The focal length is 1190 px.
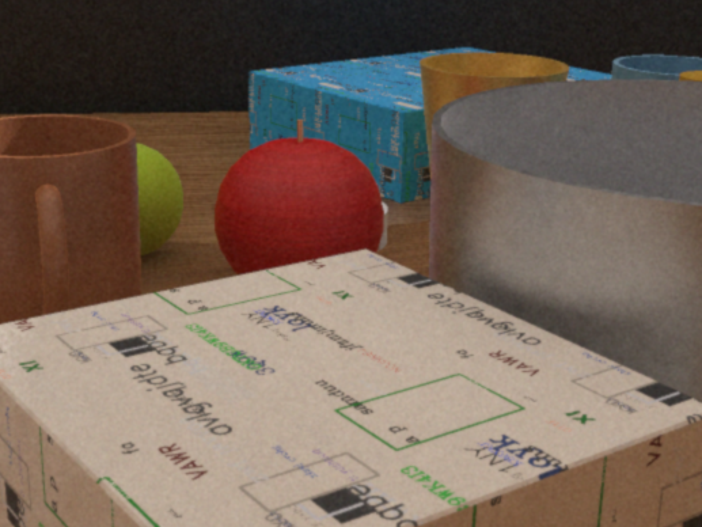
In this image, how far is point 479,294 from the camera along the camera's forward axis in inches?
15.00

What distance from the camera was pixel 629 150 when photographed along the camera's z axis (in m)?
0.514

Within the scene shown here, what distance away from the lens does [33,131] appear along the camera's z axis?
0.555m

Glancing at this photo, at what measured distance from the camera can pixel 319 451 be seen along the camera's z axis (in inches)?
10.72

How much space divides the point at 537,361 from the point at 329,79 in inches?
20.46

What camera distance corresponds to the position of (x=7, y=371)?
1.016 ft

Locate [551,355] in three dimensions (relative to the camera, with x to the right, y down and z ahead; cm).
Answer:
(5.5, 2.5, 32.8)

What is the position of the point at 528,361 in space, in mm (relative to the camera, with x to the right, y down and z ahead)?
(48, 27, 323)

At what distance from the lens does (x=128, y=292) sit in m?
0.527

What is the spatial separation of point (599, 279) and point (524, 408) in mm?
64

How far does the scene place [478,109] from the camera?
1.538 feet

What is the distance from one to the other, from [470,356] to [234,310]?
0.074 metres

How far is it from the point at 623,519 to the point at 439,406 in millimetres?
52

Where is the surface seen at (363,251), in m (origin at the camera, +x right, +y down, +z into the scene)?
(0.004, -0.004, 0.409)

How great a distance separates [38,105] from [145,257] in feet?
1.367

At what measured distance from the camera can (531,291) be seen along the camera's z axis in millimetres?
361

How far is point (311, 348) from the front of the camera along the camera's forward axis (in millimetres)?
329
